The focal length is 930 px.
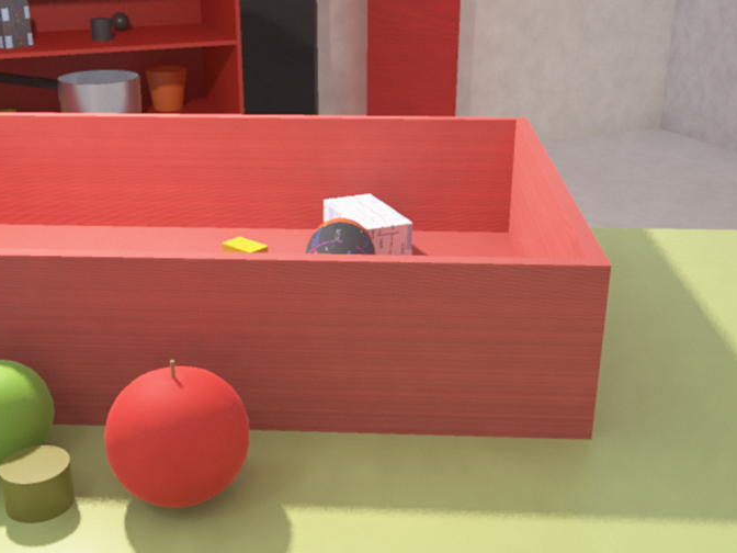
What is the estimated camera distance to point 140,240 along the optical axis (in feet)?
3.06

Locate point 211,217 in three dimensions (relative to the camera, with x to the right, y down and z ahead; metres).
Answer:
(-0.164, -0.061, 0.966)

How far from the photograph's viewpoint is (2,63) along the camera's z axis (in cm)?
198.7

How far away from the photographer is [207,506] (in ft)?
1.75

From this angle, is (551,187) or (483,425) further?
(551,187)

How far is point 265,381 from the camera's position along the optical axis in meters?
0.59

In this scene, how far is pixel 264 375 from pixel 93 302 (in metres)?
0.12

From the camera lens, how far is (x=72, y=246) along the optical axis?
91.6 cm

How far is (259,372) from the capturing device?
23.33 inches

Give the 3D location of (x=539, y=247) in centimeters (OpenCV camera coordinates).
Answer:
(13.8, -2.4, 76.3)

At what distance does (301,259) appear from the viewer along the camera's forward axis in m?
0.56

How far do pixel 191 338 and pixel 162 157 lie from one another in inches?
15.92

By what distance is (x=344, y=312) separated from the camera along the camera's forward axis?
22.63 inches

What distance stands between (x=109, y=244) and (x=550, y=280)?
516 mm

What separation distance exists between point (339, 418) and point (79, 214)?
48.9cm

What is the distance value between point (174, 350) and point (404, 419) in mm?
153

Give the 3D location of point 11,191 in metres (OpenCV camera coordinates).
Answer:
(-0.372, -0.089, 0.962)

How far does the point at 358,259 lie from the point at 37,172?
1.714 feet

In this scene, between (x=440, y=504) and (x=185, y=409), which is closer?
(x=185, y=409)

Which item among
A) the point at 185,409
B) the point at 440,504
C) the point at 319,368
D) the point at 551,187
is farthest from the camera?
the point at 551,187

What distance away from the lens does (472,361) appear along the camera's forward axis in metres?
0.58

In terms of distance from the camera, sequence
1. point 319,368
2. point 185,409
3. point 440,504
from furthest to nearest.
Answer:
point 319,368 > point 440,504 > point 185,409

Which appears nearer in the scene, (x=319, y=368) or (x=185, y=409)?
(x=185, y=409)
